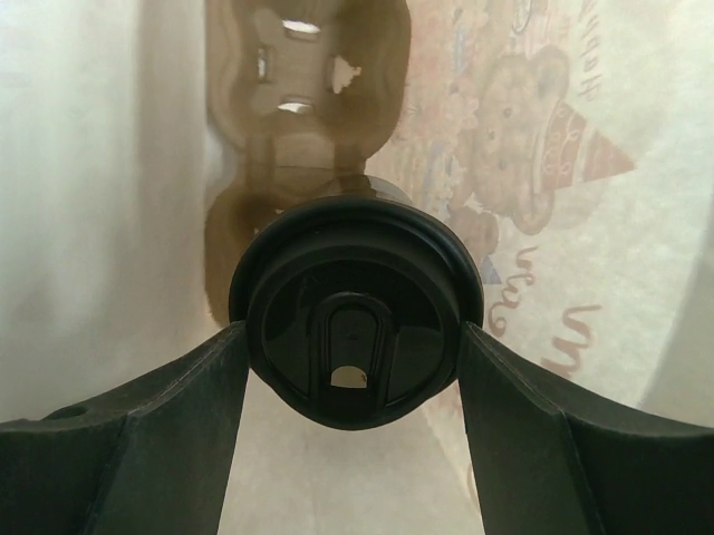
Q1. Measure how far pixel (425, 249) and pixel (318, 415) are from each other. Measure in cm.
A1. approximately 7 cm

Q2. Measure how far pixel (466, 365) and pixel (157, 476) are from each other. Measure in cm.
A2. approximately 8 cm

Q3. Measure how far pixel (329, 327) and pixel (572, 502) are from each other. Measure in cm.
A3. approximately 9 cm

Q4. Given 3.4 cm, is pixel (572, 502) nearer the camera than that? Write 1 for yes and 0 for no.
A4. 0

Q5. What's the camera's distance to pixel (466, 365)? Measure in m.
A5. approximately 0.13 m

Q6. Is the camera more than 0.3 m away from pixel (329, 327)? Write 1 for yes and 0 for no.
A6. 0

